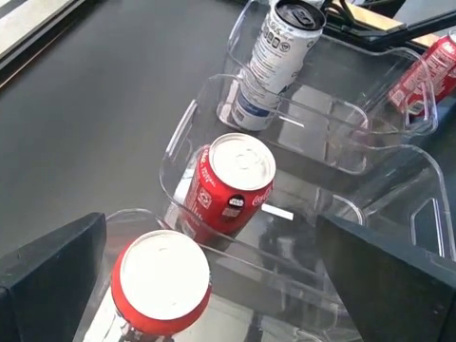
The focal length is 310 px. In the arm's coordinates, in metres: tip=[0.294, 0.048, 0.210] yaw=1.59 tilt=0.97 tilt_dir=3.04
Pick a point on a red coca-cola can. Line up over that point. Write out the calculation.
Red coca-cola can: at (235, 172)
Going straight down, the gripper lands at: (179, 292)
Offset right in the picture ≈ 0.041 m
Offset up in the picture ≈ 0.089 m
Picture right, in the arm's axes = (cos(yaw), sin(yaw)) = (cos(1.59), sin(1.59)) = (-0.019, 1.000)
Picture up, in the arm's axes = (-sin(yaw), cos(yaw)) = (-1.000, -0.019)
Move = offset right × picture right + offset up × picture up = 0.041 × (-0.019, 1.000) + 0.089 × (-1.000, -0.019) = (-0.090, 0.039) m
New position = tip + move = (0.294, 0.048) + (-0.090, 0.039) = (0.204, 0.087) m
Distance to move = √((-0.090)² + 0.039²) = 0.098 m
Lined up to begin with (within 0.02 m)? 0.098 ≥ 0.02, so no
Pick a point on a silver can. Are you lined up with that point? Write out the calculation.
Silver can: at (294, 23)
Going straight down, the gripper lands at: (179, 292)
Offset right in the picture ≈ 0.103 m
Offset up in the picture ≈ 0.249 m
Picture right, in the arm's axes = (cos(yaw), sin(yaw)) = (cos(1.59), sin(1.59)) = (-0.019, 1.000)
Picture up, in the arm's axes = (-sin(yaw), cos(yaw)) = (-1.000, -0.019)
Move = offset right × picture right + offset up × picture up = 0.103 × (-0.019, 1.000) + 0.249 × (-1.000, -0.019) = (-0.251, 0.098) m
New position = tip + move = (0.294, 0.048) + (-0.251, 0.098) = (0.043, 0.146) m
Distance to move = √((-0.251)² + 0.098²) = 0.269 m
Lined up (within 0.02 m)? 0.269 ≥ 0.02, so no
